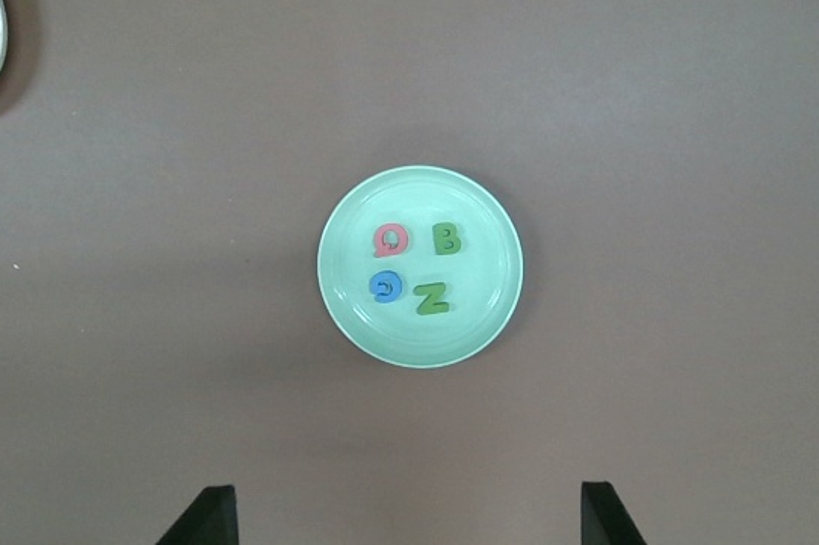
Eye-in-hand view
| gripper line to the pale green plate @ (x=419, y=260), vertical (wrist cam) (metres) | 0.032 up |
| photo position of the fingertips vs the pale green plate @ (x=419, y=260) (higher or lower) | lower |
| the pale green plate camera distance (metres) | 0.582 |
